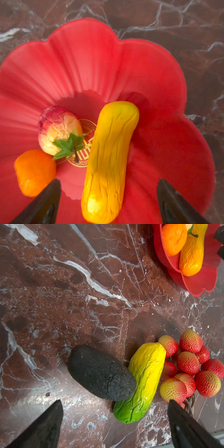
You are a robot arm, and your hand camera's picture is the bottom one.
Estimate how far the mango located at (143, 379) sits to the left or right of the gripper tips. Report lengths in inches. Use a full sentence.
In the left-right direction, the mango located at (143, 379) is displaced from the claw by 1.7in right.

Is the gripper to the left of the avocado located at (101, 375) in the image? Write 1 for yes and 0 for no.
0

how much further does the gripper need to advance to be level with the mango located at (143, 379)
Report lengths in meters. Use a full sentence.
The forward distance from the fingertips along the approach axis to the mango located at (143, 379) is 0.070m.

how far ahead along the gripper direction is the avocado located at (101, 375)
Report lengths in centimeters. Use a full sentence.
In the gripper's forward direction, the gap from the tips to the avocado located at (101, 375) measures 4.0cm.

